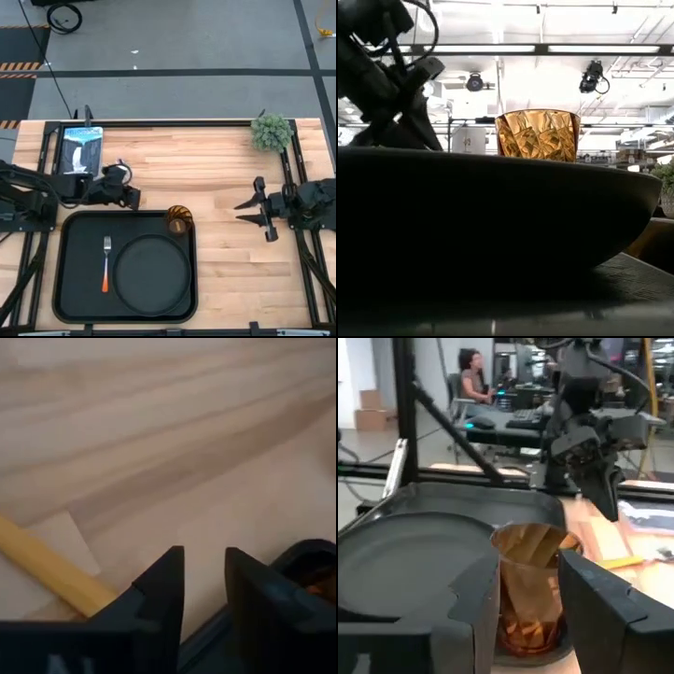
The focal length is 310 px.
Compare the depth of the spoon at [14, 550] and the point at [277, 599]. Which is farther?
the spoon at [14, 550]

Order the point at [0, 402] and the point at [330, 568] by distance to the camera: which is closest?
the point at [0, 402]

Which is the more faraway one, the point at [223, 601] or the point at [30, 658]?
the point at [223, 601]

The point at [70, 393] is how far from the camera?
8.7 inches

